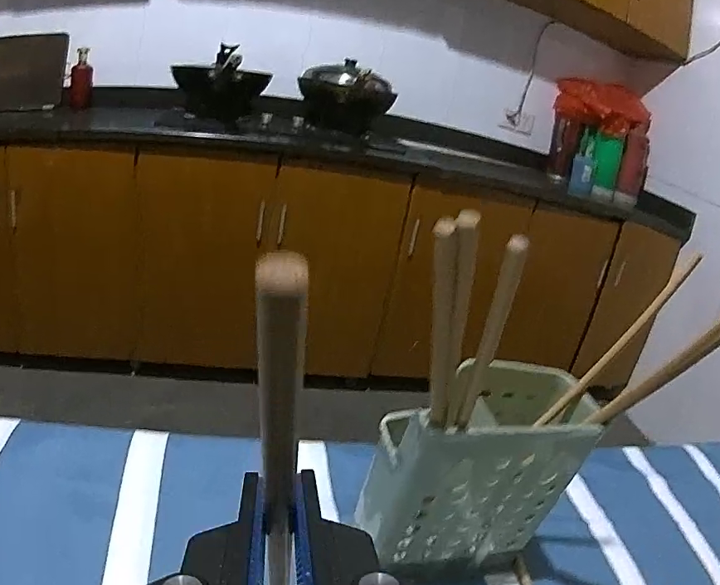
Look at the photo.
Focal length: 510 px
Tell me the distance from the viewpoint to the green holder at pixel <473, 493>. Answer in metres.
0.275 m

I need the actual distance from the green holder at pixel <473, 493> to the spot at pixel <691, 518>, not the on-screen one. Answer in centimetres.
36.2 cm

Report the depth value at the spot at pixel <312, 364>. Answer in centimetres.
160.5 cm

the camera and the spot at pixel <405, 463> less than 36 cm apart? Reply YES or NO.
YES

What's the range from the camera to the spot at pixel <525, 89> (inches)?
77.6 in

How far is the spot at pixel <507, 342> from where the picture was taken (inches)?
68.0 in

